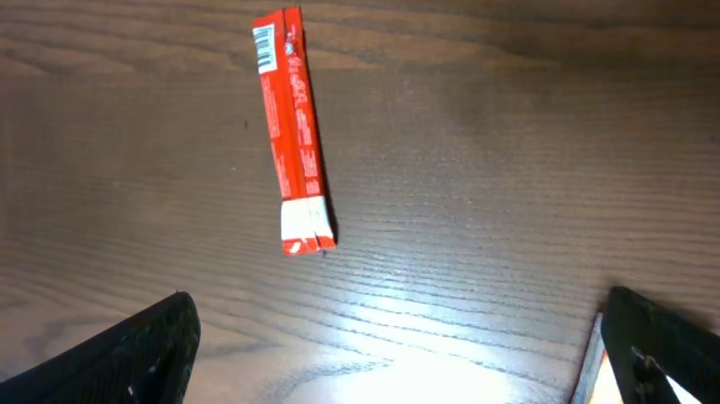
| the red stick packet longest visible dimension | 6.1 inches |
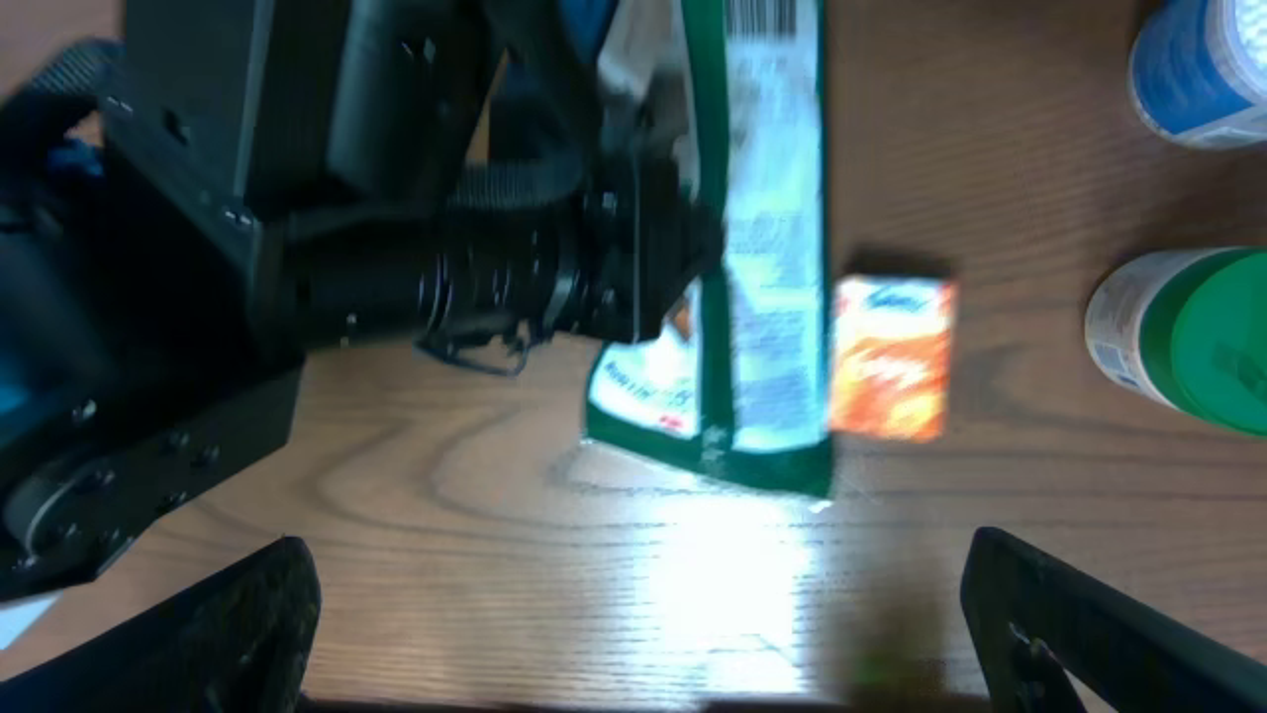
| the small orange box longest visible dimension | 3.0 inches |
